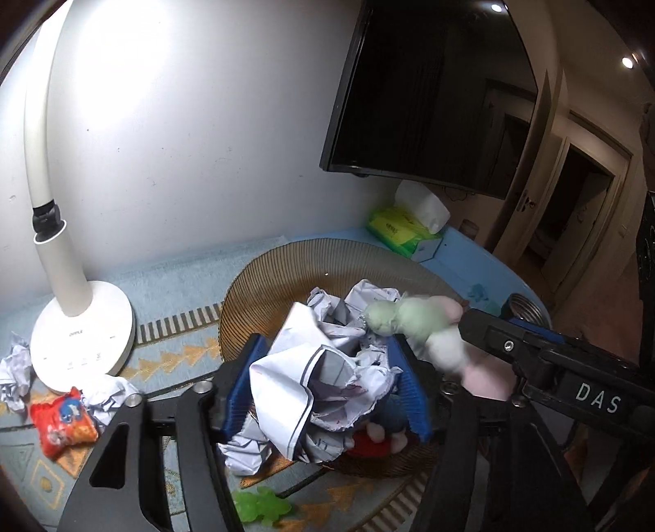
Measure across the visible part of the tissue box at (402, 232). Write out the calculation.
True size ≈ 15.8 cm
Opposite edges: (371, 213), (435, 252)
Size in the image = √((435 - 371)² + (252 - 213)²) = 75 px
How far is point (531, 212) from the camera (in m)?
1.28
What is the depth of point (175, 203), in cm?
26.9
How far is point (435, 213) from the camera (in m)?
0.44
